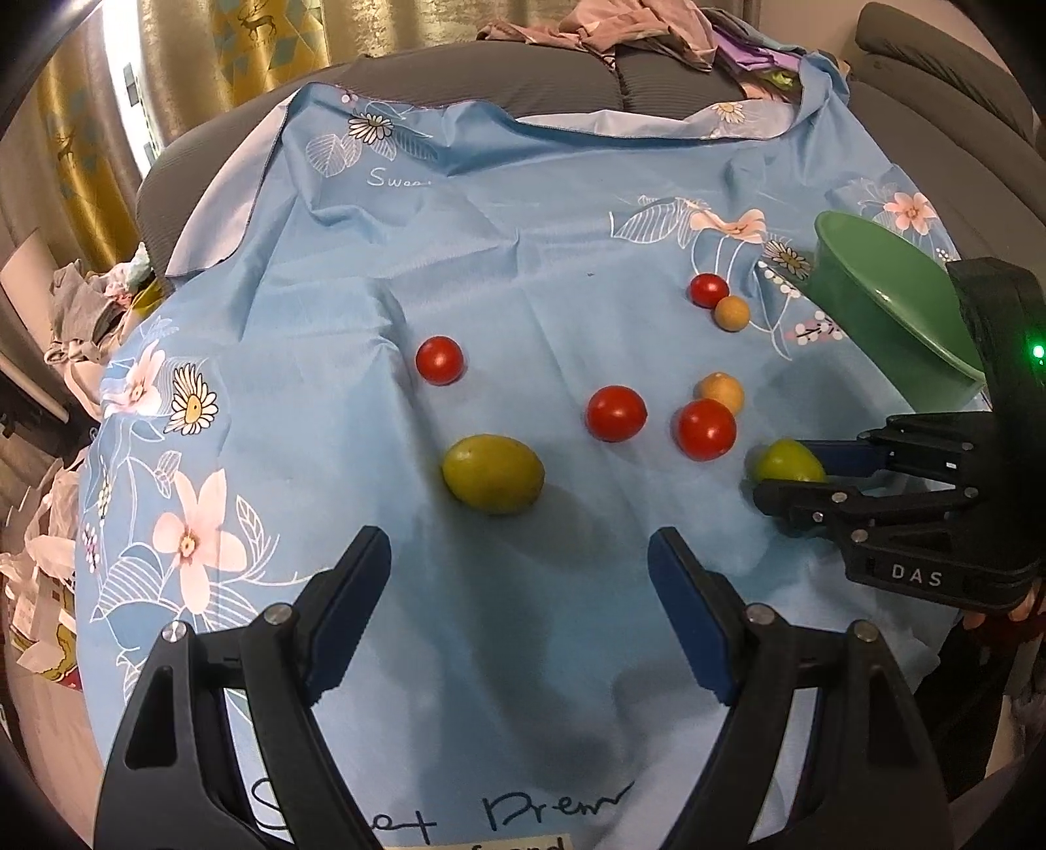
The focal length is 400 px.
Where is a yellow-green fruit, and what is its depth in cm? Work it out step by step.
Location: (495, 473)
Edge pixels: (444, 457), (541, 490)
Apparent size = √((541 - 444)² + (490 - 457)²) = 102 px
Physical size ≈ 4.4 cm
Distance from the camera = focal length × physical size / apparent size = 400 × 4.4 / 102 = 17.3 cm
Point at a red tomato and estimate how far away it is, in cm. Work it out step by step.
Location: (615, 414)
Edge pixels: (586, 414), (647, 414)
Apparent size = 647 - 586 = 61 px
Physical size ≈ 3.1 cm
Distance from the camera = focal length × physical size / apparent size = 400 × 3.1 / 61 = 20.3 cm
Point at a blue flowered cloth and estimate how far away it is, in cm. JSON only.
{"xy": [517, 692], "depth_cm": 13.0}
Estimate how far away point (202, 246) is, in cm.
35.8
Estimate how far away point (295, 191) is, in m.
0.359
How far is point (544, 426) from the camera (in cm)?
21.2
